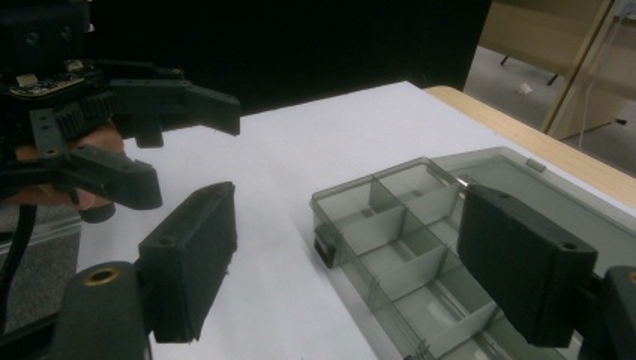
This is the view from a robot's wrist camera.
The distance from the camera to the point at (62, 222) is 125.4 centimetres.
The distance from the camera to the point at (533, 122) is 188.6 centimetres.
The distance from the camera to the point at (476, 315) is 19.9 centimetres.
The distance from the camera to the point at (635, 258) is 27.7 centimetres.
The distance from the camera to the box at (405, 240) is 28.7 centimetres.
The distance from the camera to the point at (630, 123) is 184.5 centimetres.
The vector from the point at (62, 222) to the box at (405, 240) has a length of 144.4 centimetres.
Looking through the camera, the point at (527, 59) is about 164.9 centimetres away.
